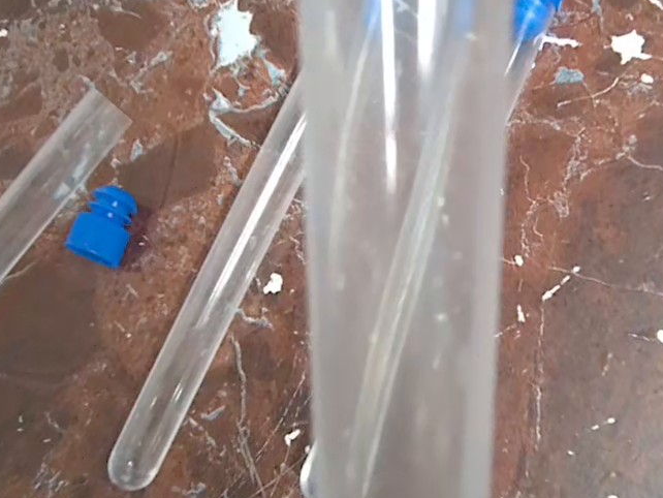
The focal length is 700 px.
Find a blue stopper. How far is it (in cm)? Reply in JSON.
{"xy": [98, 239], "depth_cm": 20.2}
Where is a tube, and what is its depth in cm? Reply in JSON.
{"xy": [85, 139], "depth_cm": 21.8}
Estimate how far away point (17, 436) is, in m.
0.207
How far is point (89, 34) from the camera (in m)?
0.229
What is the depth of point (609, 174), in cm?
20.7
